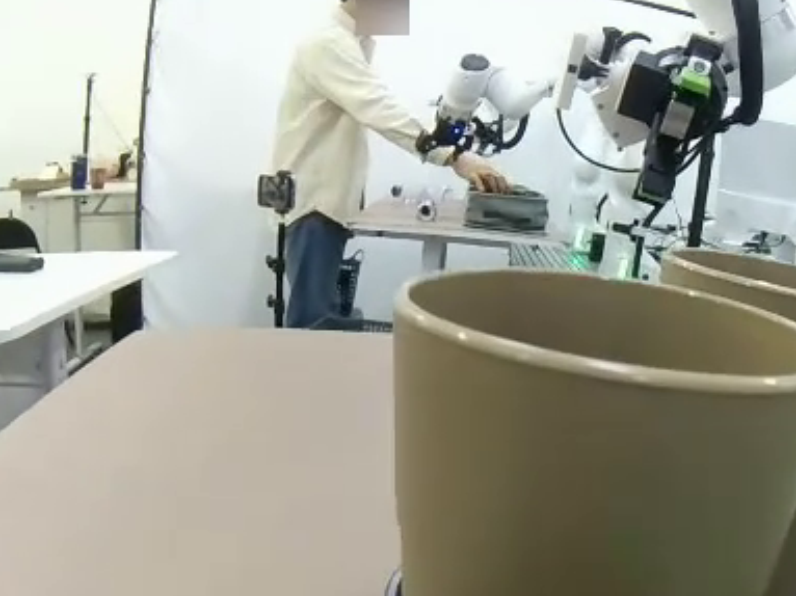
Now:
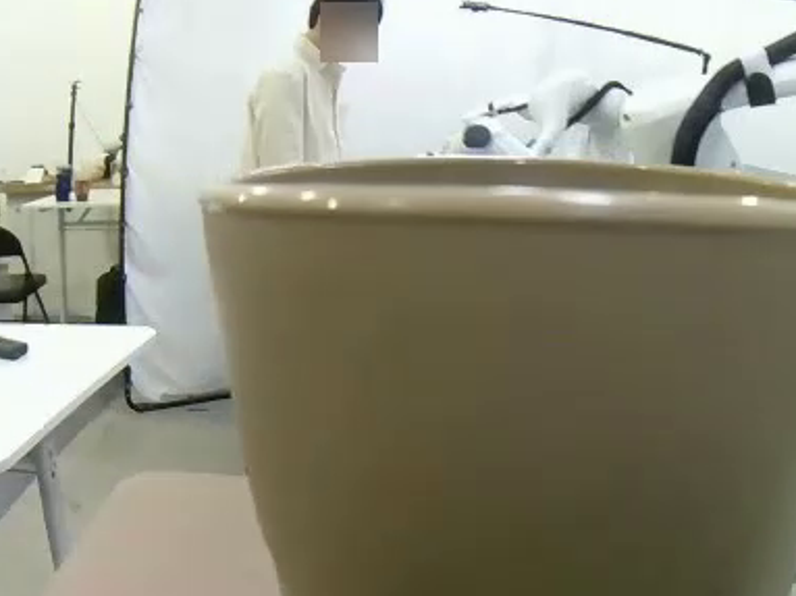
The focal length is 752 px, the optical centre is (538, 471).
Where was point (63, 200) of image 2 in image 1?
[78, 188]
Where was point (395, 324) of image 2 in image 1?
moved
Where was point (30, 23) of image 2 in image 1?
[45, 24]
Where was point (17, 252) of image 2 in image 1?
[31, 244]
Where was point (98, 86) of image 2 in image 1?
[116, 83]
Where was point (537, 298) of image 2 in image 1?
moved
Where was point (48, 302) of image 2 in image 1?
hidden
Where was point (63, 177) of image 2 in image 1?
[78, 166]
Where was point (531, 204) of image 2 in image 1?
moved
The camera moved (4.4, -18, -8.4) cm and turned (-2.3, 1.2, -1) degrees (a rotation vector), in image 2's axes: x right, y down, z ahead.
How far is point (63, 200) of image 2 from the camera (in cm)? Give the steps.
In image 1: (78, 188)
Lens distortion: too large to triangulate
Depth ≈ 265.3 cm
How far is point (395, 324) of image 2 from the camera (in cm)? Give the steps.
In image 1: it moved, so can't triangulate
Depth ≈ 5.5 cm
